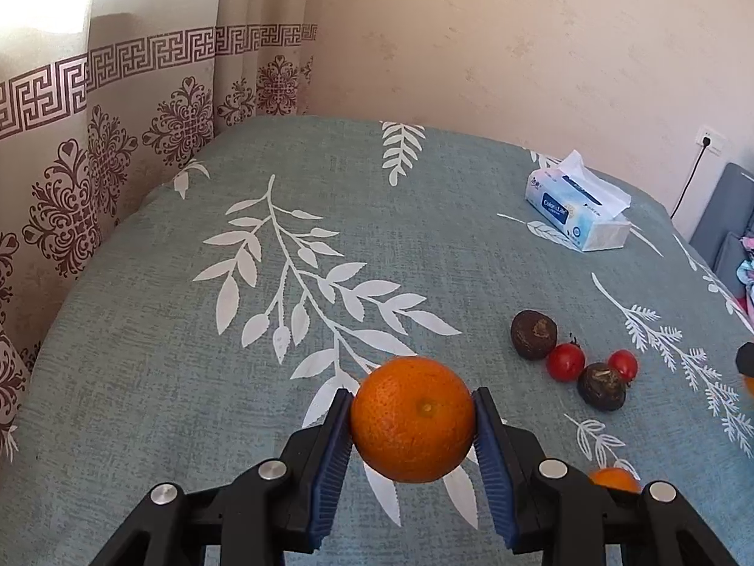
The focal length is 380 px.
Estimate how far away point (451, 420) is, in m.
0.10
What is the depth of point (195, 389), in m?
0.20
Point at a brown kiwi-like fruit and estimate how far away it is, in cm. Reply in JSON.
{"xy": [532, 331], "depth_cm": 26.9}
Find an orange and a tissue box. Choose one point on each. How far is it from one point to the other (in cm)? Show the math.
Orange: at (411, 418), depth: about 9.9 cm
Tissue box: at (553, 193), depth: about 42.5 cm
Difference in the image plane: about 24.0 cm
Depth difference = 42.5 - 9.9 = 32.6 cm
Straight-line distance = sqrt(difference in the image plane^2 + depth difference^2) = sqrt(24.0^2 + 32.6^2) = 40.5 cm
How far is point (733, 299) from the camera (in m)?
0.41
